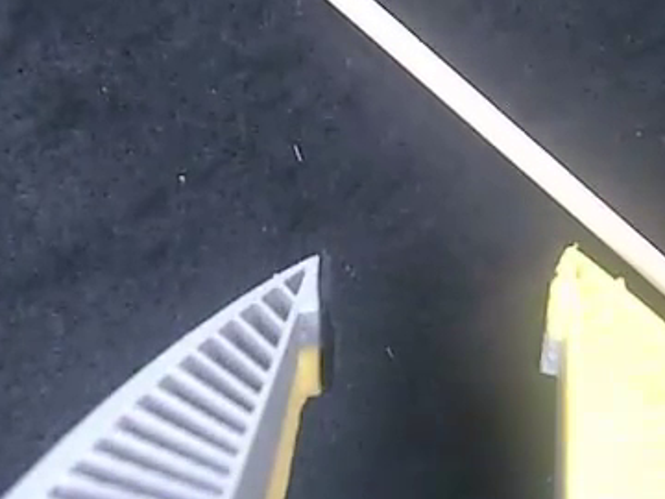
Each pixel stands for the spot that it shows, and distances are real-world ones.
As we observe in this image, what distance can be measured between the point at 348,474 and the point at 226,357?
56 mm

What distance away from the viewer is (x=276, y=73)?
15.3 centimetres

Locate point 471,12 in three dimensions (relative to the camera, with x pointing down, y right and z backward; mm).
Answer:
(-44, 26, -153)

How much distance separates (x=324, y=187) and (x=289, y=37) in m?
0.03

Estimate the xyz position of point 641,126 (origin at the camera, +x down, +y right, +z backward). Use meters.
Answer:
(-0.023, 0.059, -0.154)

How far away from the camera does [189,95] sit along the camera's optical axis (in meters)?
0.15

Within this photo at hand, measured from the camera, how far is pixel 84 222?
0.502 ft

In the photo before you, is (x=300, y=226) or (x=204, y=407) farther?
(x=300, y=226)

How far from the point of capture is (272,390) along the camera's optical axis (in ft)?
0.34

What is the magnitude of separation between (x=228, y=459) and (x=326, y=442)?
0.07m

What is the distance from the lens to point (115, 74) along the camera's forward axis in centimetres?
15.3

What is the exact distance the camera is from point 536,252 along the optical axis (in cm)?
15.4

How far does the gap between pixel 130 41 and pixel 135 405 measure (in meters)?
0.08

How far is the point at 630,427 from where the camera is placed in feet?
0.30

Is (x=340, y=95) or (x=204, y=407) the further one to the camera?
(x=340, y=95)

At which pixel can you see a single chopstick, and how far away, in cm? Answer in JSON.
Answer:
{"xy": [584, 217], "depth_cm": 15.3}

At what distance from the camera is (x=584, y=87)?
154mm

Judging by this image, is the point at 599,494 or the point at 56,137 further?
the point at 56,137
